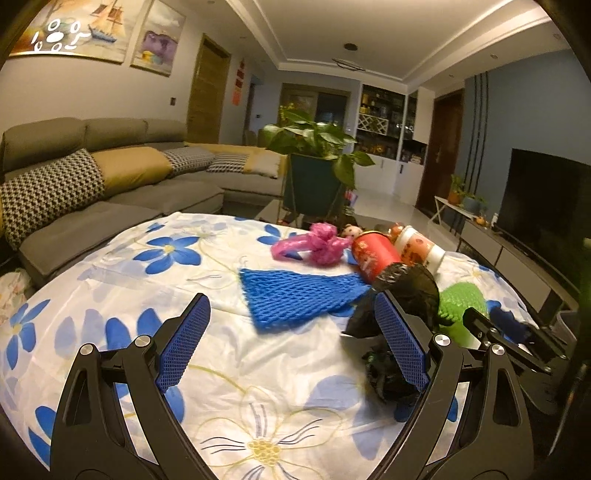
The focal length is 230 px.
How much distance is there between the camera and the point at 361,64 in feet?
11.10

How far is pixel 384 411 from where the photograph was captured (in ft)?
0.42

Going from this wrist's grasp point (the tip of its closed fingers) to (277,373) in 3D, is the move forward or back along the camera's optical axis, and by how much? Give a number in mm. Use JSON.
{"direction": "forward", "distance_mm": 27}

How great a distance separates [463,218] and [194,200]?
3.01 meters

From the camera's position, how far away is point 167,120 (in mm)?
1738

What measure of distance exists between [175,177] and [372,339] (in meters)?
1.79

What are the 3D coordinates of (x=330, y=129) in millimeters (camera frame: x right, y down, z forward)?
(77, -226, 436)

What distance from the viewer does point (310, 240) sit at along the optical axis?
0.32m

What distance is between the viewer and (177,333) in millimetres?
76

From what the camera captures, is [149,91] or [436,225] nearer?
[149,91]

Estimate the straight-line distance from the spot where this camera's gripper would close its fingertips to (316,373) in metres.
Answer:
0.09

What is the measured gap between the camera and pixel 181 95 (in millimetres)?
1964

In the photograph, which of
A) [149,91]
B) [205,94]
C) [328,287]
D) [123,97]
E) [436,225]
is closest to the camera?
[328,287]

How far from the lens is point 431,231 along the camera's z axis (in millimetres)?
2533

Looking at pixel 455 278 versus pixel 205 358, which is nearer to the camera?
pixel 205 358

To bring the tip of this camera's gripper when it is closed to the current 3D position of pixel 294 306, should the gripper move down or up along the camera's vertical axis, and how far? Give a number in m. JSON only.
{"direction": "down", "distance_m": 0.033}

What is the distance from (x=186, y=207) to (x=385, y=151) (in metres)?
4.56

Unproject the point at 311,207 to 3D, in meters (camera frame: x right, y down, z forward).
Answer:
(0.047, -0.073, 0.578)

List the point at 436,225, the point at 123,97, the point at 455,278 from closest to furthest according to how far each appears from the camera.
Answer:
1. the point at 455,278
2. the point at 123,97
3. the point at 436,225

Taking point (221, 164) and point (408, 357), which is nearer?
point (408, 357)

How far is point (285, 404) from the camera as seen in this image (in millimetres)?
134

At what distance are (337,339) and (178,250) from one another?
0.727 feet

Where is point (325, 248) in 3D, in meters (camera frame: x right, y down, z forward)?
(0.045, 0.018, 0.320)

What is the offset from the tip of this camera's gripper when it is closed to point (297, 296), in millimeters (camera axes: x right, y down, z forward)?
(4, 27, 96)

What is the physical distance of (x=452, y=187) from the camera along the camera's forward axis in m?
2.35

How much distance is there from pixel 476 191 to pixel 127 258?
3.24 meters

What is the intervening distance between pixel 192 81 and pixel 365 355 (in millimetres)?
3031
